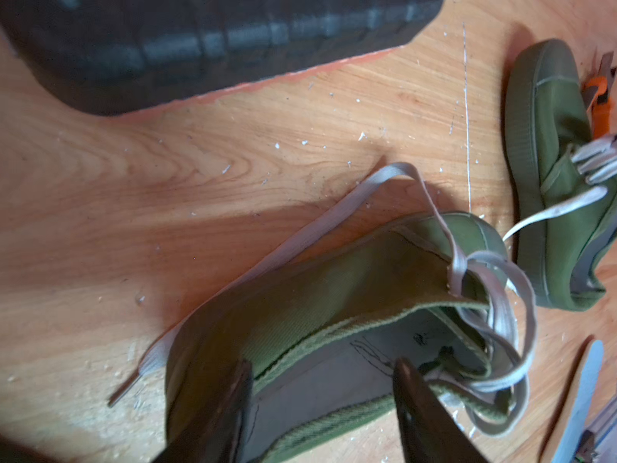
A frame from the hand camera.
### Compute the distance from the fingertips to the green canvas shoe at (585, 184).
Approx. 301mm.

